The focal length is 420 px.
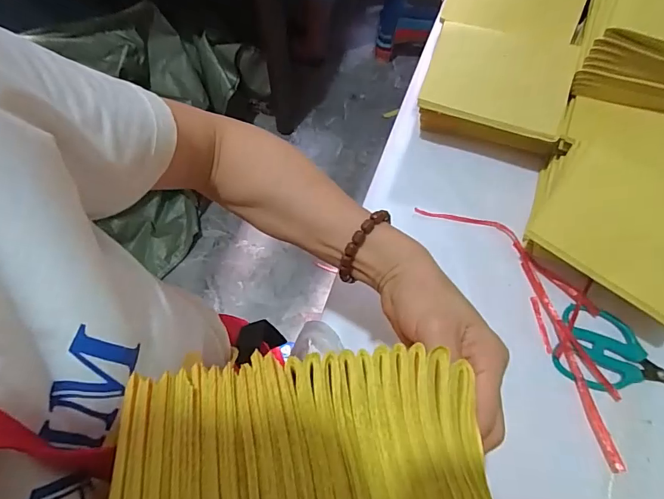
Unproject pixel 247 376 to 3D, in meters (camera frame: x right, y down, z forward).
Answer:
(-0.036, 0.053, 0.178)

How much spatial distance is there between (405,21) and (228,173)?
5.006 feet

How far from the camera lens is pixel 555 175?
0.48 metres

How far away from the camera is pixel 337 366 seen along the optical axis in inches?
7.17

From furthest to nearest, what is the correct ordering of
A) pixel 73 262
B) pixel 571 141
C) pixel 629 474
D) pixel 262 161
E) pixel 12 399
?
pixel 571 141 → pixel 629 474 → pixel 262 161 → pixel 73 262 → pixel 12 399

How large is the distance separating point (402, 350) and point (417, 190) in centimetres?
45.2

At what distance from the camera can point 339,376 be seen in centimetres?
18.0

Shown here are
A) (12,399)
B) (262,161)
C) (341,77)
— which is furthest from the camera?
(341,77)

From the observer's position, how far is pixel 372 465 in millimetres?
163

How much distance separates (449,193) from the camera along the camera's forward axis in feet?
1.94

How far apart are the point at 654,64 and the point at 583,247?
20.0 cm

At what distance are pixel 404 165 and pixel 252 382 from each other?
476mm

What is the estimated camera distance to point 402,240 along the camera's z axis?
28.4 cm

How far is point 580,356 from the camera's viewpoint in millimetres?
446

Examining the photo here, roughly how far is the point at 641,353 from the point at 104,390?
19.56 inches

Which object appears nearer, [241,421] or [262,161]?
[241,421]

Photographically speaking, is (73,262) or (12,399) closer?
(12,399)

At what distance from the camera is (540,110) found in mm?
561

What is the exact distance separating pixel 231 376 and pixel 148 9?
4.264 ft

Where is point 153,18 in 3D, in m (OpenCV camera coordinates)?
(-0.507, -0.655, 1.149)

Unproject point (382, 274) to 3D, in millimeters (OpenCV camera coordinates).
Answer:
(34, 16, 283)

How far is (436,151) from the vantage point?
0.57m

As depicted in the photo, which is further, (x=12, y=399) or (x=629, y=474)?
(x=629, y=474)
